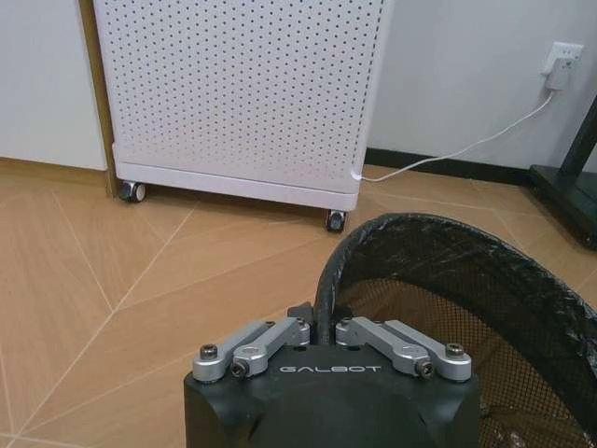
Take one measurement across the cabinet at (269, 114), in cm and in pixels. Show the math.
Real size ≈ 54.2 cm
Edges: (111, 114), (371, 114)
Size in the image = 371 - 111 = 260 px
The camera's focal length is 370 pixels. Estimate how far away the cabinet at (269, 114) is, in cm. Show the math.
Distance = focal length * real size / size in the image = 370 * 54.2 / 260 = 77.1 cm
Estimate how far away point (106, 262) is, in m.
0.665
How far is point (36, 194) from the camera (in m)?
0.849
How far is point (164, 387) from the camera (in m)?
0.464
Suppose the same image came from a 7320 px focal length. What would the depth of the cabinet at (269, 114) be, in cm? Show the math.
Distance = focal length * real size / size in the image = 7320 * 54.2 / 260 = 1525.9 cm
